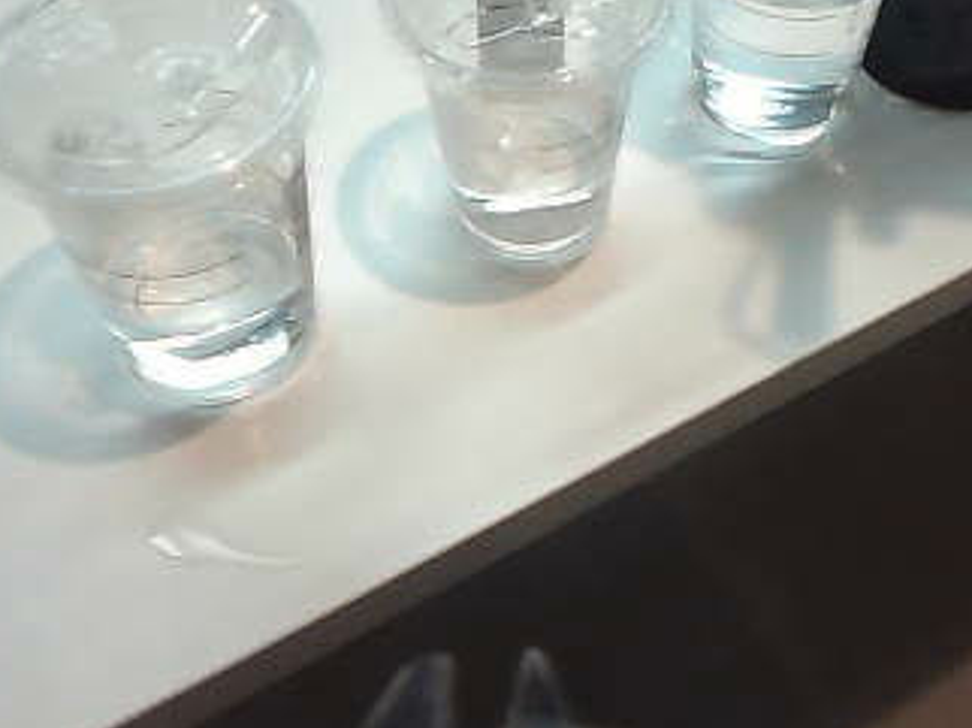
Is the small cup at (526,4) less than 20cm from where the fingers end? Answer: No.
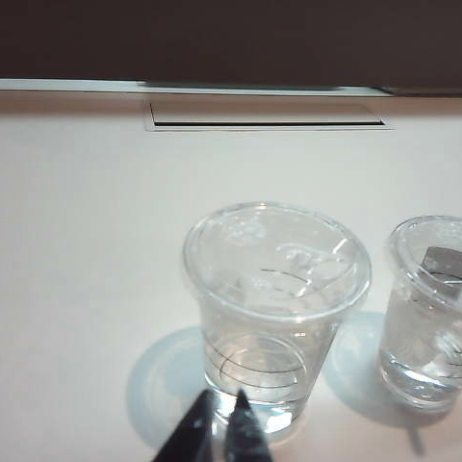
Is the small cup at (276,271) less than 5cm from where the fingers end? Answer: No.
